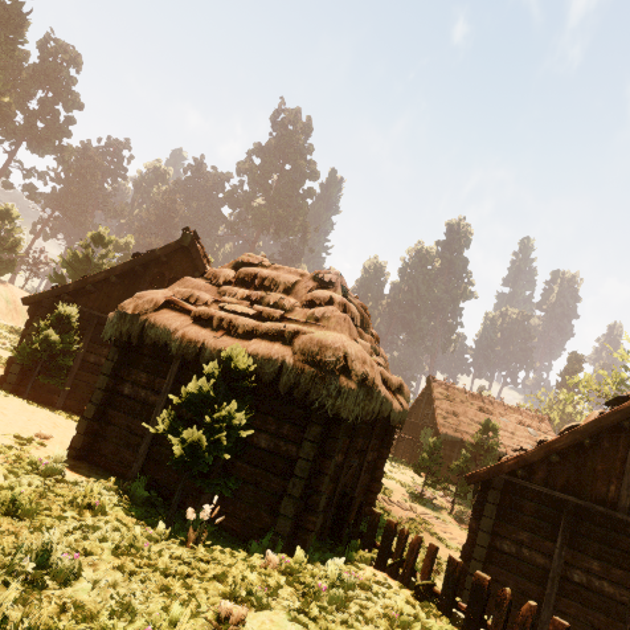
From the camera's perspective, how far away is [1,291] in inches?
1782

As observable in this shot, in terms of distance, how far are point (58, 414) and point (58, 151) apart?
55097 mm

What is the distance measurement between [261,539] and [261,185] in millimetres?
79497

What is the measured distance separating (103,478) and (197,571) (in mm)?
4997

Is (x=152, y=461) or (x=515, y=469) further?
(x=515, y=469)

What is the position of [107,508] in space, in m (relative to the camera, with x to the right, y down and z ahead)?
(-3.57, 3.38, 7.41)

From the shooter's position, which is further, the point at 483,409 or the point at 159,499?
the point at 483,409

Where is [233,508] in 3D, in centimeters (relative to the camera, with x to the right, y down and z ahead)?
(-169, 408, 879)

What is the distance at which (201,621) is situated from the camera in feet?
15.2

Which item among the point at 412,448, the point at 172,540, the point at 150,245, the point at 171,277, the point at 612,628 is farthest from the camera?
the point at 150,245

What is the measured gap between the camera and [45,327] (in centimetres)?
1529

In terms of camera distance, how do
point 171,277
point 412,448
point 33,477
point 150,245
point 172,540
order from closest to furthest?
1. point 172,540
2. point 33,477
3. point 171,277
4. point 412,448
5. point 150,245

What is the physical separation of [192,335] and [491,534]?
9096 mm

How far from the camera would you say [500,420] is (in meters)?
35.7

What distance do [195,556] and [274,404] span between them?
11.4 feet

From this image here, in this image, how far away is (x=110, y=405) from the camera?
1069 centimetres

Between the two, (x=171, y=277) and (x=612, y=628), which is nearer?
(x=612, y=628)

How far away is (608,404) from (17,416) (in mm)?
15731

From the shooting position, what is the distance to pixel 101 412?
10.6m

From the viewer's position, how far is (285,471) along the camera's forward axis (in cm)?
863

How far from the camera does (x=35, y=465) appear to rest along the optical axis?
844cm

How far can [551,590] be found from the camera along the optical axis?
947cm

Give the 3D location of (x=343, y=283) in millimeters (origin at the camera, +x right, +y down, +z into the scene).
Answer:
(762, -778, 11011)
